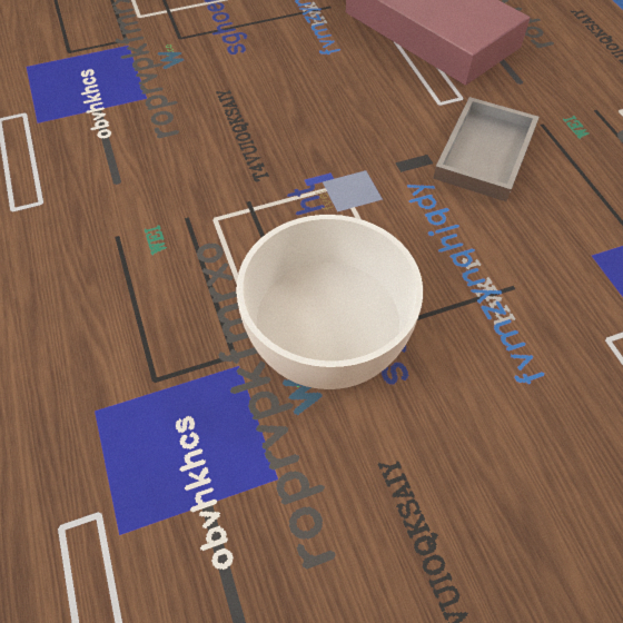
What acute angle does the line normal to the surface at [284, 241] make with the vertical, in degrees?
86°

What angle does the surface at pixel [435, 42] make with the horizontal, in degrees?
90°

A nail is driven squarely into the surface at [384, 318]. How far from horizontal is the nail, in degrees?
90°

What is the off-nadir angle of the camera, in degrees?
33°

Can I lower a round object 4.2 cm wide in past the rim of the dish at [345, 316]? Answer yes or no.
yes

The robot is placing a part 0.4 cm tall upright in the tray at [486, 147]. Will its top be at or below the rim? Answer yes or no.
yes

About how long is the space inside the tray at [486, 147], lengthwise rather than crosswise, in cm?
6.8 cm

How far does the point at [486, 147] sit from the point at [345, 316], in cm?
16.9 cm

